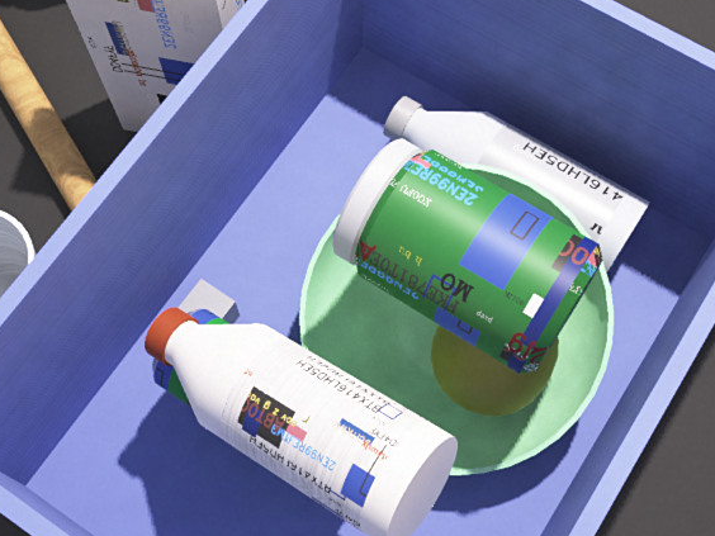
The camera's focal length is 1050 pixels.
Of the point at (110, 344) and the bottle located at (308, 422), the one farther from the camera is the point at (110, 344).
The camera's distance to the jar located at (465, 254) comes out to 20.8in.
The point at (387, 14) sits 27.9in from the camera.
Along the camera's viewing axis, the point at (334, 480) is 19.6in out.
